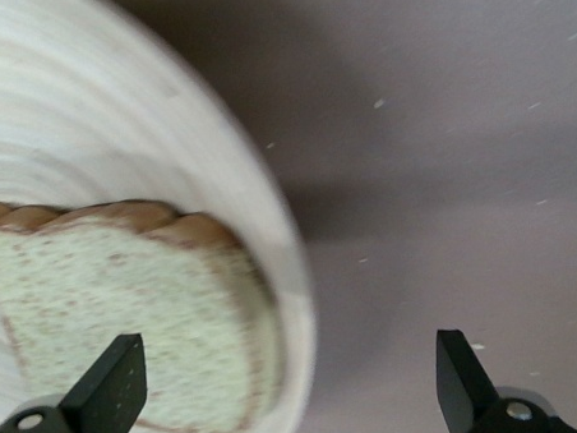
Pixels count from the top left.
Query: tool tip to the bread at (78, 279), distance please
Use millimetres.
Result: Approx. 118 mm
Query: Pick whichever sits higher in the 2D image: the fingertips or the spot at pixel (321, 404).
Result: The fingertips
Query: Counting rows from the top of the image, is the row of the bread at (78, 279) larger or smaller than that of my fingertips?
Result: Smaller
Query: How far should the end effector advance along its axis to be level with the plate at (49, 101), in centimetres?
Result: Approx. 6.9 cm
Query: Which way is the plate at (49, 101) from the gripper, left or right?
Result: Left
